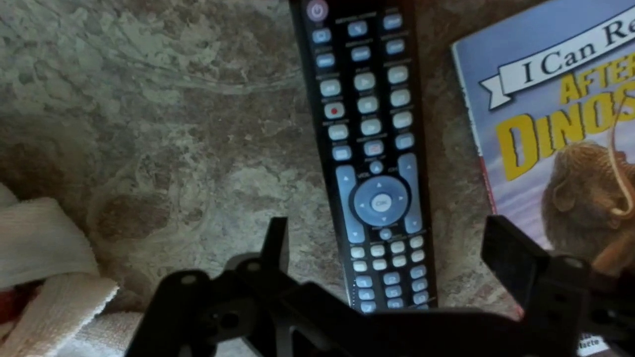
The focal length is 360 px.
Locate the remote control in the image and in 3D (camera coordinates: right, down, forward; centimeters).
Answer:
(367, 123), at (2.0, -2.4, 15.1)

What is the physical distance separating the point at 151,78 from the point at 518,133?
177mm

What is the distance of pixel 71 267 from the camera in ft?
0.565

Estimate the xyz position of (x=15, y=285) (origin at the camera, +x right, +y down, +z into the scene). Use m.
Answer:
(-0.126, 0.043, 0.151)

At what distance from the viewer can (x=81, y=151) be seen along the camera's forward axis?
17.9 cm

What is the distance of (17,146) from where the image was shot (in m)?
0.177

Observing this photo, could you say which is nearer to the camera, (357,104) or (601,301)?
(601,301)

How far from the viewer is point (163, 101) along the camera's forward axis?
17.1cm

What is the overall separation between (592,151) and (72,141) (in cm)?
25.9

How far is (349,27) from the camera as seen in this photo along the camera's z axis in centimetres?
13.7

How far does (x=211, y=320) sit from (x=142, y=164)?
0.105m

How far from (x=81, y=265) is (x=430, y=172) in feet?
0.594

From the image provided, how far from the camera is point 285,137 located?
18.0 centimetres

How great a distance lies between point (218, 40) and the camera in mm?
162

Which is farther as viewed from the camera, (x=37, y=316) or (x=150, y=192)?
(x=150, y=192)

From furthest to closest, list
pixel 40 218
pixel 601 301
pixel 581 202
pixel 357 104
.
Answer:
pixel 581 202
pixel 40 218
pixel 357 104
pixel 601 301

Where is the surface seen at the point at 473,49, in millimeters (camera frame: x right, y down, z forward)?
(69, -59, 164)

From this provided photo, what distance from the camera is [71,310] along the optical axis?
158 mm
